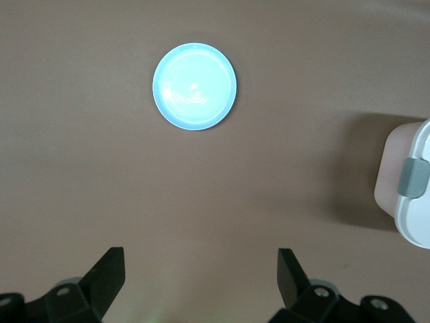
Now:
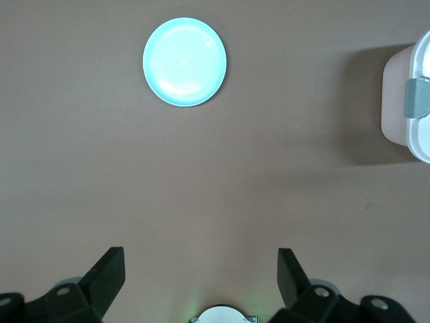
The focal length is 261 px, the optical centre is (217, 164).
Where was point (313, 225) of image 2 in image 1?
hidden
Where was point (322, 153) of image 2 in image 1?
[311, 204]
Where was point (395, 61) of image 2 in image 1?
[399, 133]
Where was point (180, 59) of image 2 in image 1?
[191, 82]
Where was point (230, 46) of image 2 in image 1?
[242, 80]
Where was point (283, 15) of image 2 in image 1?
[300, 63]
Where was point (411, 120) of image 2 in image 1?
[403, 198]
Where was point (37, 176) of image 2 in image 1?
[25, 164]
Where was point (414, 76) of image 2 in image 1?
[413, 156]
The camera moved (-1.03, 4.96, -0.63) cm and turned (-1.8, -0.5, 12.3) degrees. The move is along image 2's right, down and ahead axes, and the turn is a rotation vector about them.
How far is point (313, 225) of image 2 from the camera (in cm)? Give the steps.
Same point in image 1: hidden, so can't triangulate
Estimated depth ≈ 64.8 cm
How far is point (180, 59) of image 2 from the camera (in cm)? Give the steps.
Same point in image 1: (191, 82)
Lens distortion: small
Corrected for the turn = (191, 82) rotated by (1.8, 0.5, -12.3) degrees = (175, 80)
Shift in y = 80 - 59 = 21 px
Pixels from centre = 80 - 164 = -84 px
Depth = (focal length · move down - pixels from centre · move ahead) / shift = (261 · 4.96 - (-84) · (-0.63)) / 21 = (1294.56 - 52.92) / 21 = 1241.64 / 21 = 59.1 cm
